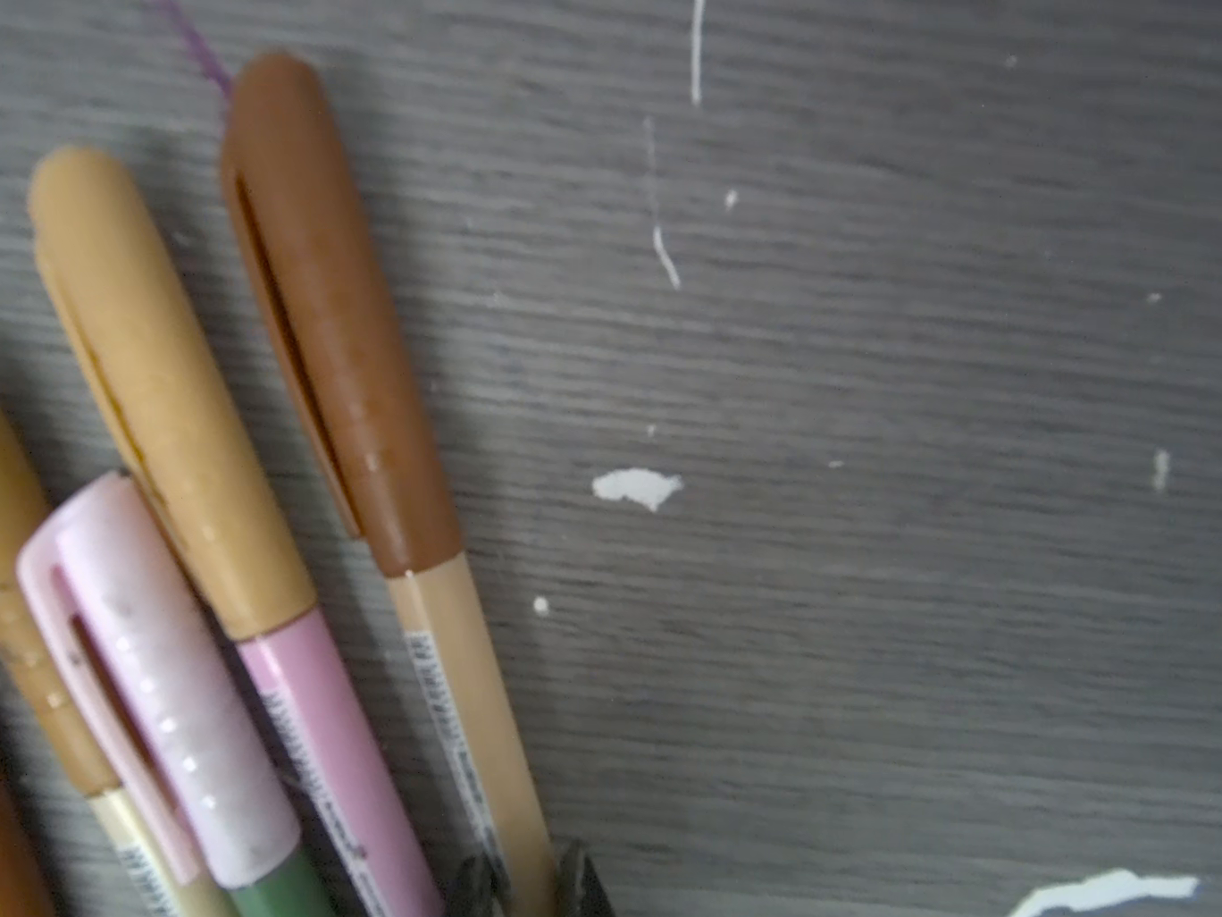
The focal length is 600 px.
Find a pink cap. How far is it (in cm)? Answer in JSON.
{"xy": [100, 575], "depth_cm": 7.9}
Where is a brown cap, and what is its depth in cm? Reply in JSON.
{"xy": [291, 195], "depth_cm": 6.9}
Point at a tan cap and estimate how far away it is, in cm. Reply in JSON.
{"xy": [136, 337], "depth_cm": 7.5}
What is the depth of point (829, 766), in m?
0.101
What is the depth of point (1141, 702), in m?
0.100
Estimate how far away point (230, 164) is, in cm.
7.2
